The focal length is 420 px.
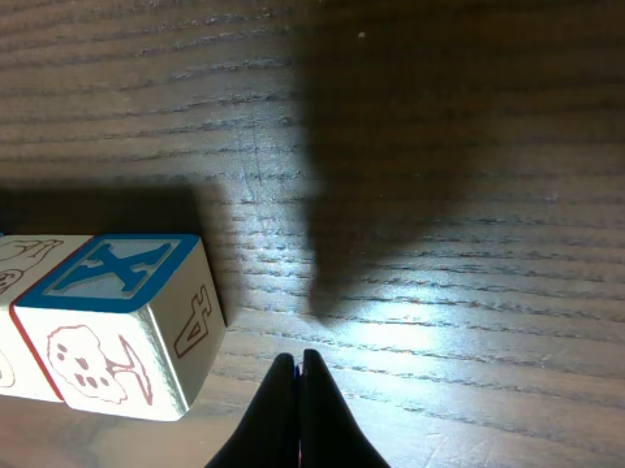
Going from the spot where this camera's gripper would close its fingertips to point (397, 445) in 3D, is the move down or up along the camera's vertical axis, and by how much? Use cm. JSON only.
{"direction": "down", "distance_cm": 2.6}

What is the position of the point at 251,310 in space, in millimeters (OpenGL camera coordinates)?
(-16, -19, -108)

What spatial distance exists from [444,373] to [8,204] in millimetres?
120

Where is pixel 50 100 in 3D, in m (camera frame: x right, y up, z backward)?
(-0.058, 0.029, -0.089)

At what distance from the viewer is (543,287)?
0.09 metres

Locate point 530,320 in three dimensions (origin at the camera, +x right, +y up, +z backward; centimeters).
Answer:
(4.7, -1.9, -9.3)

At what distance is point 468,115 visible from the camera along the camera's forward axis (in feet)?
0.24

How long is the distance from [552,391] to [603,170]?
0.180ft

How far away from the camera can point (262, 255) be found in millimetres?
98

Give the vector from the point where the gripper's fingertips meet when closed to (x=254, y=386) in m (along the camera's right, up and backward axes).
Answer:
(-0.012, -0.010, -0.028)

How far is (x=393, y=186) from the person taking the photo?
0.274ft

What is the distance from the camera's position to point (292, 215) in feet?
0.30

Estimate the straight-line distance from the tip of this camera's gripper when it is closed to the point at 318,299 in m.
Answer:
0.02

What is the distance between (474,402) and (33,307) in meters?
0.10

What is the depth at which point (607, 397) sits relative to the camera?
99 millimetres

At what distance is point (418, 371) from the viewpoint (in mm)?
106

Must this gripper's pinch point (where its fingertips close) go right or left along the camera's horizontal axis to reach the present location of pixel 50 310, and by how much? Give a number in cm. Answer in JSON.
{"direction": "left", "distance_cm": 4.8}

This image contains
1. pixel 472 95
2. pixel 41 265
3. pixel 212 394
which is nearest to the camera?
pixel 472 95

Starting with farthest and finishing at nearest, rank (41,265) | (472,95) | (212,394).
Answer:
(212,394) → (41,265) → (472,95)

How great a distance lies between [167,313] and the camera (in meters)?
0.09

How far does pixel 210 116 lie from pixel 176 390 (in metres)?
0.06

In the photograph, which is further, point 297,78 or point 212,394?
point 212,394

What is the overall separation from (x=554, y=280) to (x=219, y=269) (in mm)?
73

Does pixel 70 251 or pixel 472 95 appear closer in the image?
pixel 472 95

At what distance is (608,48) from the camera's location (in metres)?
0.07
